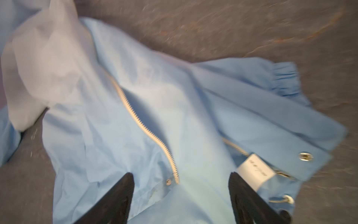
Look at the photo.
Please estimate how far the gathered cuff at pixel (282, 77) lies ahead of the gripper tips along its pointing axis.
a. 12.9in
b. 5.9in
b.
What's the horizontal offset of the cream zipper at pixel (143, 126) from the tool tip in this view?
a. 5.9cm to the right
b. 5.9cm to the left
b.
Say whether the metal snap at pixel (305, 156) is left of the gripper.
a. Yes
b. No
b.
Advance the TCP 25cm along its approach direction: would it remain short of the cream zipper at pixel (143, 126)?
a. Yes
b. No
b.
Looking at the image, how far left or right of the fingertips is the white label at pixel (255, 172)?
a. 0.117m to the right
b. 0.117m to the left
a.
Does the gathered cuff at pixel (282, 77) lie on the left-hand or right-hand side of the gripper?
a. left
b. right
b.
